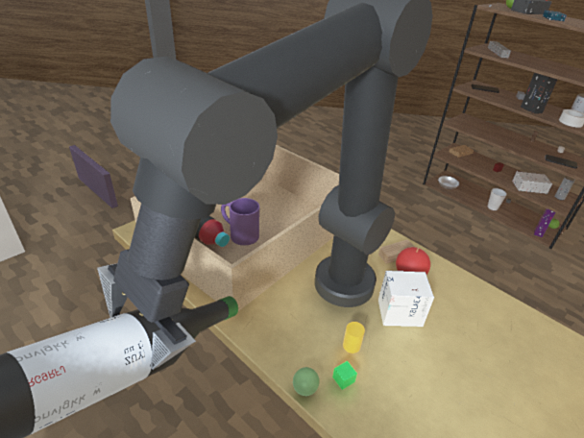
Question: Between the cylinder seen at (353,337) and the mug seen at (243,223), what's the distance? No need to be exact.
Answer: Around 352 mm.

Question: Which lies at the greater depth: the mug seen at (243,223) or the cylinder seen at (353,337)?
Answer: The mug is further.

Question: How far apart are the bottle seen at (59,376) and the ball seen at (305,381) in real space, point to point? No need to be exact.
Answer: Best guess: 356 mm.

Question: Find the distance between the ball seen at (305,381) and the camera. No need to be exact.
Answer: It's about 623 mm away.

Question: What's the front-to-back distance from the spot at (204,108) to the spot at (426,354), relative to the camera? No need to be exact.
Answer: Around 422 mm, I think.

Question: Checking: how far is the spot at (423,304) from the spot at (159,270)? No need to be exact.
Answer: I'd say 508 mm.

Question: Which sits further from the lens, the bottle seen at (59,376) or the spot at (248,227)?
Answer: Farther: the spot at (248,227)

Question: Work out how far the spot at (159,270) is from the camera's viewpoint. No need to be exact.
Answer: Its depth is about 391 mm.

